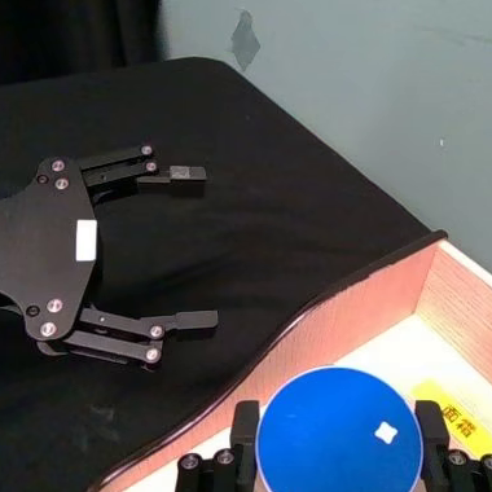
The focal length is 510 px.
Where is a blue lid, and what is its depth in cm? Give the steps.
Position in the image: (338, 447)
Edges: (257, 445), (422, 445)
Apparent size = 422 − 257 = 165 px
Real size ≈ 4.5 cm
Depth = focal length × real size / apparent size = 510 × 4.5 / 165 = 13.9 cm
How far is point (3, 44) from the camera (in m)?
0.752
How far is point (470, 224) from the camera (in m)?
0.447
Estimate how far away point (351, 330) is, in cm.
24.6
